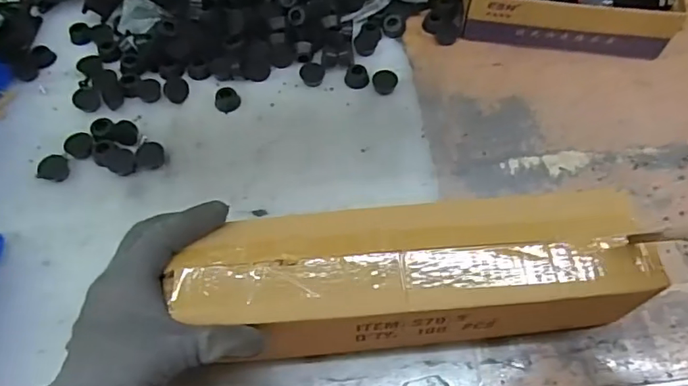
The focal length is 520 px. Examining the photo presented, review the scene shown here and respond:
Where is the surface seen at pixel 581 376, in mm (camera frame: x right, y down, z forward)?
(173, 134, 382)

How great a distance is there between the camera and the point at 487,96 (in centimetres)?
51.5

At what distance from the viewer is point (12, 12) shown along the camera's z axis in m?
0.55

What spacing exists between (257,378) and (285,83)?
0.28 meters

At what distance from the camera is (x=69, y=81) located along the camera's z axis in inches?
20.89

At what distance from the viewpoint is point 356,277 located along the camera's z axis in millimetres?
335

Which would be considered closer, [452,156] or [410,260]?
[410,260]

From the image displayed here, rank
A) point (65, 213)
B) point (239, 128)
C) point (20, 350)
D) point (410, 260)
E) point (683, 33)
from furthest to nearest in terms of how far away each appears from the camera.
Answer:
point (683, 33) → point (239, 128) → point (65, 213) → point (20, 350) → point (410, 260)

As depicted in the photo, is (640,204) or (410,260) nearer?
(410,260)

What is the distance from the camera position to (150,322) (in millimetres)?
314

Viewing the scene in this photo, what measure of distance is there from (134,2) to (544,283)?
472 mm

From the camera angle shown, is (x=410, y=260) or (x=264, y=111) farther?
(x=264, y=111)

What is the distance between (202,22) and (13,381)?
35.1 cm

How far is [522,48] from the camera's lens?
1.805ft

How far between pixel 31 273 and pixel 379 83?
0.35 m

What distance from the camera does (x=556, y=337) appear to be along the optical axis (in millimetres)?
397

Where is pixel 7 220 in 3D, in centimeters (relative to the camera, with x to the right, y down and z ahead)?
(-28.7, 2.4, 44.7)

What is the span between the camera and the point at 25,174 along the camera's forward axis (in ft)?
1.54

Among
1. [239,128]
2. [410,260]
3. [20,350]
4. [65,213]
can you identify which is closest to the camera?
[410,260]

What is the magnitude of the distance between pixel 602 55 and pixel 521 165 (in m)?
0.18

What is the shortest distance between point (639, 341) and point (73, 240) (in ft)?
1.50

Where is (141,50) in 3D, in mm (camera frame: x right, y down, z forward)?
(-201, -142, 522)

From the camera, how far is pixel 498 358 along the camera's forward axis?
388mm
